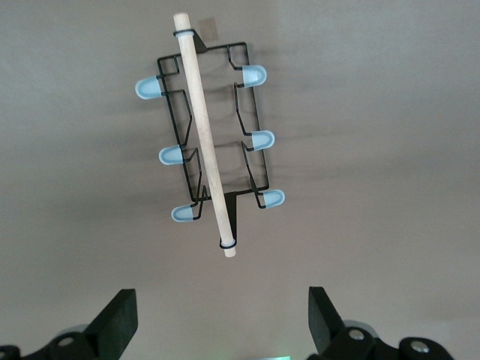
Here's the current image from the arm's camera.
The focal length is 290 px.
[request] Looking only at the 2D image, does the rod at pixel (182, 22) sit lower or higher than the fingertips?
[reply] In the 2D image, the rod at pixel (182, 22) appears higher than the fingertips.
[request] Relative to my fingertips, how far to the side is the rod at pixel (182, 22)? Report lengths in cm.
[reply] That's 4.1 cm to the left.
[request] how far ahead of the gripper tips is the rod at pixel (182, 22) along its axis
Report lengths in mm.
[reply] 102 mm forward.
